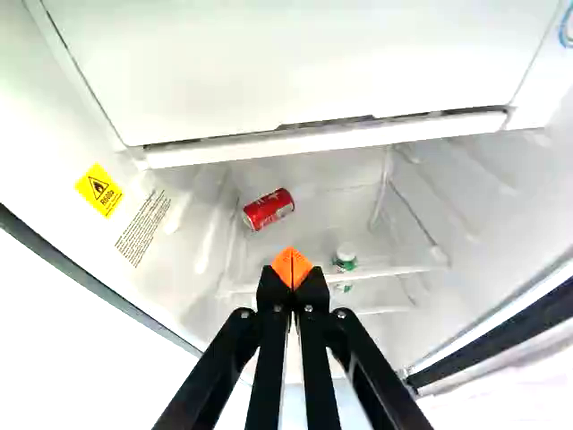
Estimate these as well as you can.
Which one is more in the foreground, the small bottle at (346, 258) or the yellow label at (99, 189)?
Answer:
The yellow label
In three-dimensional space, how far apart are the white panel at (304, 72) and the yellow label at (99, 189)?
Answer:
17.5 cm
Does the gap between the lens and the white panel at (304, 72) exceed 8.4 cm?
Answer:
Yes
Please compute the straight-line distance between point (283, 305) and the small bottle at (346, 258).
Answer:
33.7 cm
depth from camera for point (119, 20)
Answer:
11.9 cm
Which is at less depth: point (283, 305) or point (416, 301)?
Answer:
Point (283, 305)
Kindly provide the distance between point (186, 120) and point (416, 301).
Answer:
54.2 cm
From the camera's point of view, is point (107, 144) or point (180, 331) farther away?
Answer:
Point (180, 331)
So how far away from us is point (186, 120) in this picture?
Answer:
16.6 cm
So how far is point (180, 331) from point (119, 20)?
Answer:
28.6 cm
